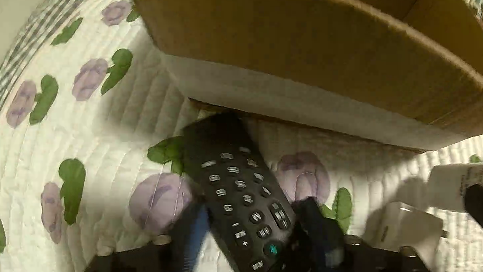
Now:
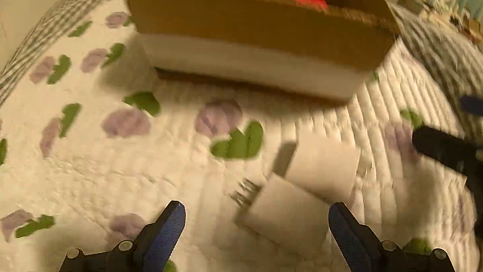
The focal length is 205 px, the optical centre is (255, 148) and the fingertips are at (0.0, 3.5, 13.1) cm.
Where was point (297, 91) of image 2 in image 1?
[377, 140]
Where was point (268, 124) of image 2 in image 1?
[356, 187]
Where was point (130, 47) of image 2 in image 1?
[138, 54]
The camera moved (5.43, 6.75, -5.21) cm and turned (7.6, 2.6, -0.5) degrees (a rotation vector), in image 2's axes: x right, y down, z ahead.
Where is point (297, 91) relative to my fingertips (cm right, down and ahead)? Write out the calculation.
In image 1: (377, 140)
Lens distortion: too large to triangulate
Depth by eye ≈ 18.3 cm
Right of the camera ≈ 3.8 cm
Down from the camera ≈ -5.4 cm
From the fingertips = (right, down, depth) - fingertips = (3.8, -5.4, 18.3) - (0.0, 3.5, 13.1) = (3.8, -8.9, 5.2) cm
If I closed now, would that point be between the fingertips? no
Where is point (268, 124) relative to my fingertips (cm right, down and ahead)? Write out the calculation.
In image 1: (356, 187)
Lens distortion: large, but it mostly cancels out here
Without the rotation = (356, 187) rotated by (-7.6, -2.6, 0.5) degrees = (347, 216)
Shift in y = 216 - 124 = 92 px
Pixels from centre = 216 - 148 = 68 px
Depth = (focal length × move down - pixels from centre × move ahead) / shift = (205 × 6.75 - 68 × (-5.21)) / 92 = (1383.75 - (-354.28)) / 92 = 1738.03 / 92 = 18.9 cm
Right of the camera = (x - centre x) × depth / focal length = (268 - 255) × 18.9 / 205 = 1.2 cm
Down from the camera = (y - centre y) × depth / focal length = (124 - 148) × 18.9 / 205 = -2.2 cm
From the fingertips = (right, down, depth) - fingertips = (1.2, -2.2, 18.9) - (0.0, 3.5, 13.1) = (1.2, -5.7, 5.8) cm
If I closed now, would that point be between the fingertips? no
